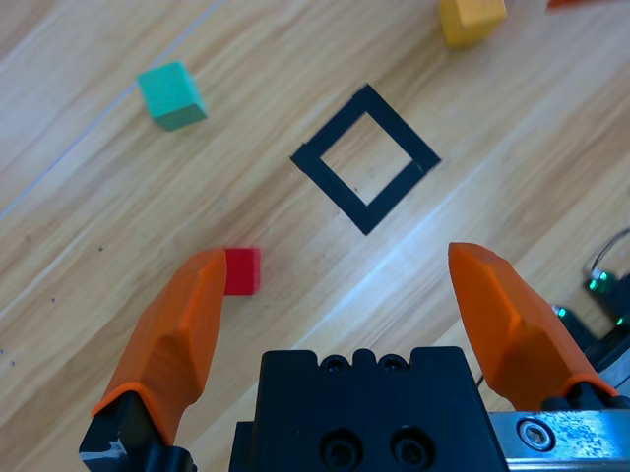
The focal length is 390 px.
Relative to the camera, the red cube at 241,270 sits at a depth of 0.325 m.
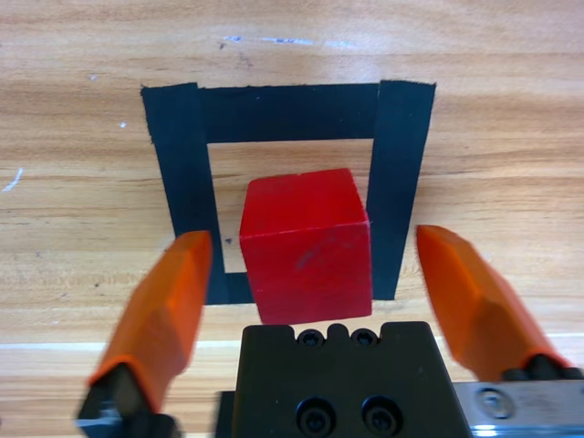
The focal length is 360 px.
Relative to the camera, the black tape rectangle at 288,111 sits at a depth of 0.128 m.
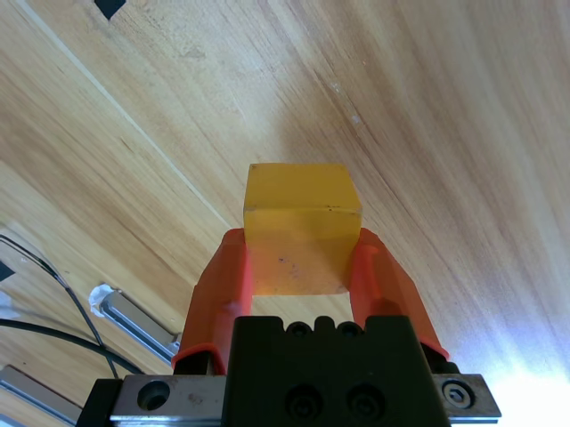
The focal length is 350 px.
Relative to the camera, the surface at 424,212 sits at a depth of 0.203 m.
